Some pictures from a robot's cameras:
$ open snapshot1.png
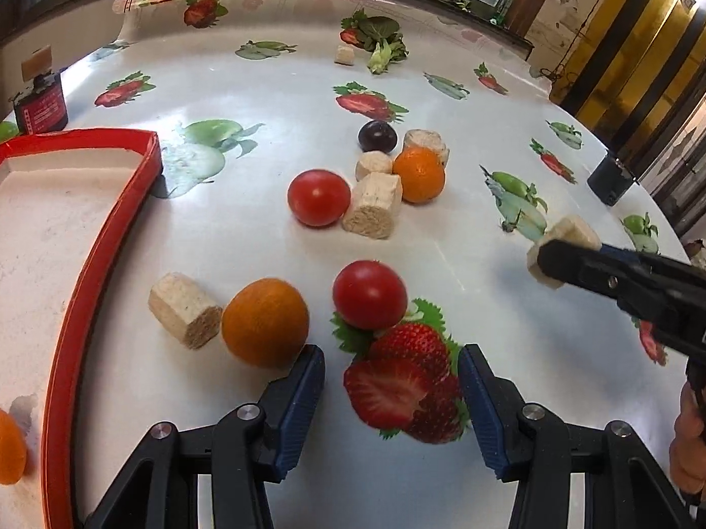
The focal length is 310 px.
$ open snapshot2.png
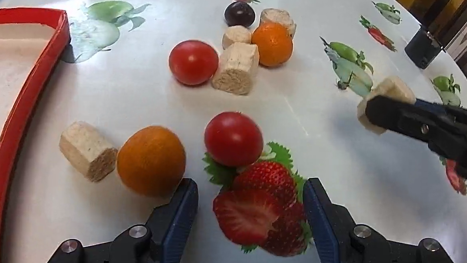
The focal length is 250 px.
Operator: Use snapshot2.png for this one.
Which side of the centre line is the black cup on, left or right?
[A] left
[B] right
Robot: [B]
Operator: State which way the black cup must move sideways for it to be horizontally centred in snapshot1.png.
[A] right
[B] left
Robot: [B]
